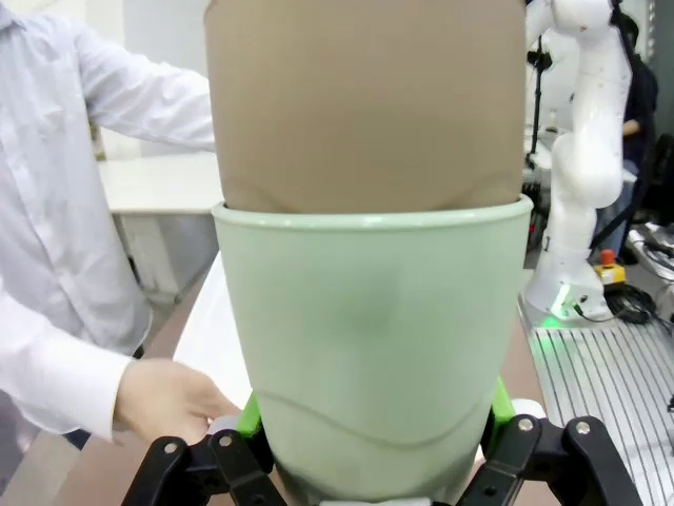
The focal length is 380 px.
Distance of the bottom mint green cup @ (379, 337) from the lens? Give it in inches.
2.7 in
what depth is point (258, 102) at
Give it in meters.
0.062 m
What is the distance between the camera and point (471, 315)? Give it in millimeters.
70 mm
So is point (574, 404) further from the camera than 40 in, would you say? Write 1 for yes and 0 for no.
0
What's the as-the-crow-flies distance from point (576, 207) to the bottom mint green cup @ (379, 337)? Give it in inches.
32.0 in
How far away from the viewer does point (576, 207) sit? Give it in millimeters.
698 mm
